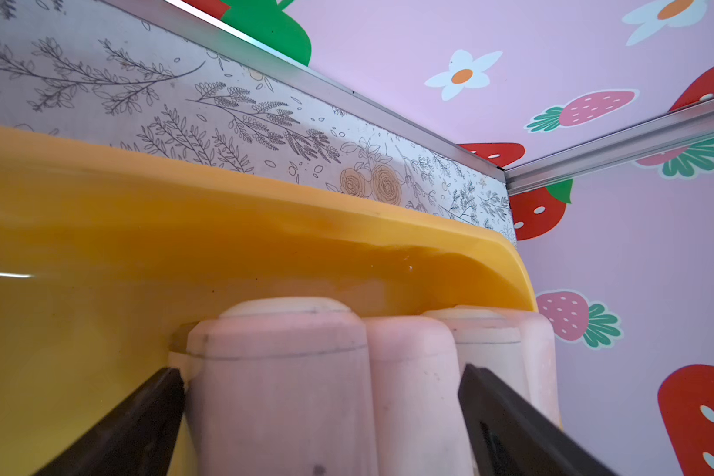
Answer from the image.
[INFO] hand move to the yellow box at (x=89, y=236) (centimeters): 8.6 left / 3.5 up / 3.0 forward
